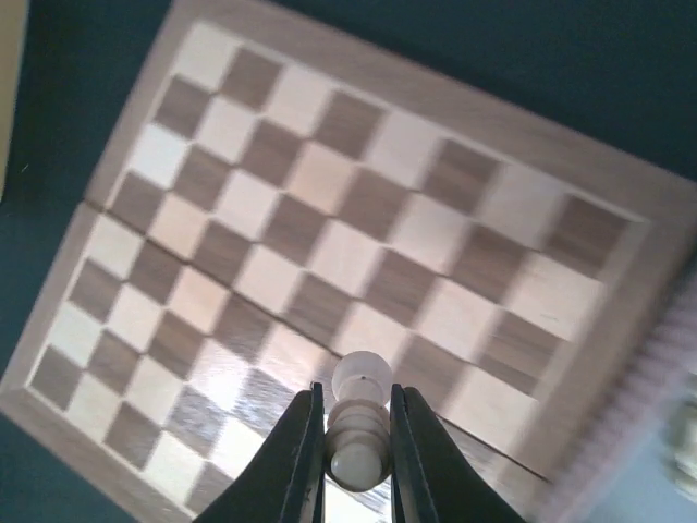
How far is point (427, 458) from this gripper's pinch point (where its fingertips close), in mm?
36

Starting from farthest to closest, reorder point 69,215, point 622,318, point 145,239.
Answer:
point 69,215, point 145,239, point 622,318

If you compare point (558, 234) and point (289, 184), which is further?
point (289, 184)

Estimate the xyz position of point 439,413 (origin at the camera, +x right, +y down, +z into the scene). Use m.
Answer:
(0.045, 0.070, 0.199)

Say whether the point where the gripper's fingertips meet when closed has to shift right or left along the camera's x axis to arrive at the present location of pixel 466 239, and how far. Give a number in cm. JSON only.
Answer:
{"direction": "right", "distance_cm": 5.4}

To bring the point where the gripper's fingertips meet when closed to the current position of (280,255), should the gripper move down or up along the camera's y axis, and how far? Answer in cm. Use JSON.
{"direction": "up", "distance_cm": 3.7}

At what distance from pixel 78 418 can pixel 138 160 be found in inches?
6.12

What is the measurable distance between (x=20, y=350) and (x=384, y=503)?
9.23 inches

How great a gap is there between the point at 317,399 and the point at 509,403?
140mm

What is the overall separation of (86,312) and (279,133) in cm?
15.4

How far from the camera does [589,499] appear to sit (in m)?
0.161

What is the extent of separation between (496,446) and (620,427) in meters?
0.051

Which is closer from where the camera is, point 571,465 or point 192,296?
point 571,465

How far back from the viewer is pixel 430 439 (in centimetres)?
6.6

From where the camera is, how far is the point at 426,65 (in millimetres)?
227

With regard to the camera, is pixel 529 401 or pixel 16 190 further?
pixel 16 190

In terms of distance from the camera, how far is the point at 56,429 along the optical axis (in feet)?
0.829

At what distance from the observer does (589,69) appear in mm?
209

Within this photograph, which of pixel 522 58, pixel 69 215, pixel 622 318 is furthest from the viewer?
pixel 69 215

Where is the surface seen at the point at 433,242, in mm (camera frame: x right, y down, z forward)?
(42, -10, 202)

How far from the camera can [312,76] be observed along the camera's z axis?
218 millimetres

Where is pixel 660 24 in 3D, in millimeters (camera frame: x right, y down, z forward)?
(151, -114, 202)

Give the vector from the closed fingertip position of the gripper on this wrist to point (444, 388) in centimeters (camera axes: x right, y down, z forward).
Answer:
(4.4, 2.5, 10.3)

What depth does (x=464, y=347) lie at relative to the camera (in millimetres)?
197

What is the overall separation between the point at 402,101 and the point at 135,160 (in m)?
0.153

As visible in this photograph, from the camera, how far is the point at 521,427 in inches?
7.49

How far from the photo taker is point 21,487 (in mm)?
286
